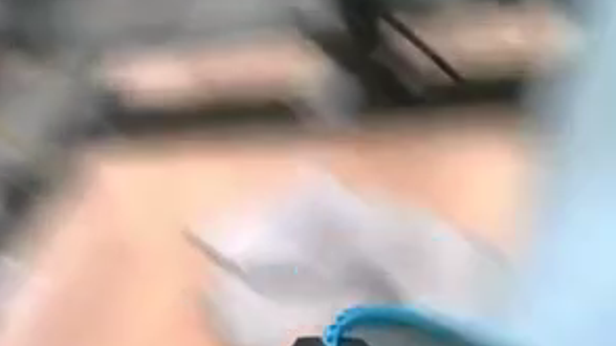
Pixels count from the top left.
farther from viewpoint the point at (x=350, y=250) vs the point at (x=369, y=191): point at (x=369, y=191)
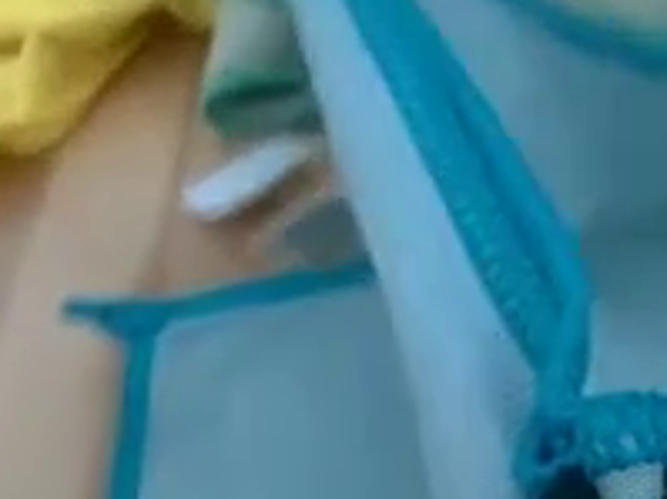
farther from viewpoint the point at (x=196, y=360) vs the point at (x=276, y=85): point at (x=276, y=85)
